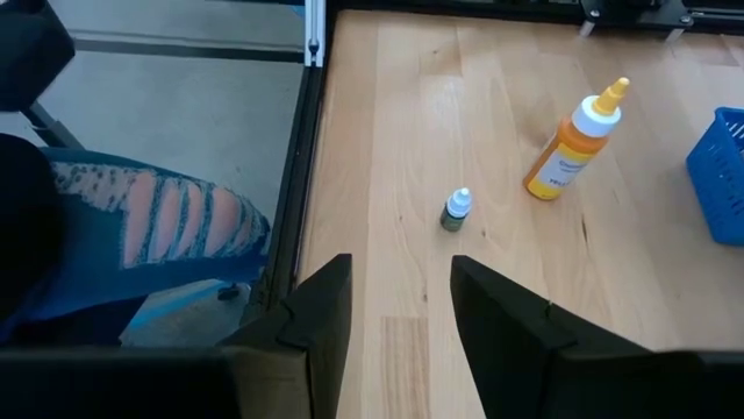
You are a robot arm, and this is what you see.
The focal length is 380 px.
1. Seen in the photo, is the small dropper bottle at pixel (x=457, y=210) positioned left or right of the orange squeeze bottle at pixel (x=570, y=146)?
Left.
2. In the image, is the small dropper bottle at pixel (x=457, y=210) down or up with respect to the orange squeeze bottle at pixel (x=570, y=146)?
Down.
3. Would the gripper fingertips overshoot the orange squeeze bottle at pixel (x=570, y=146) given a forward move of 10cm? Reply YES or NO.
NO.
